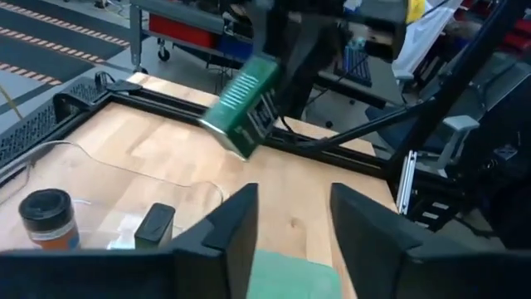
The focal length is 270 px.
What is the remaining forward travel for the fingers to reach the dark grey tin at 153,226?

~18.3 cm.

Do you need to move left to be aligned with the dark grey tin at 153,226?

Yes.

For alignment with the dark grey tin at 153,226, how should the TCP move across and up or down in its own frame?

15.2 cm left / 14.4 cm down.

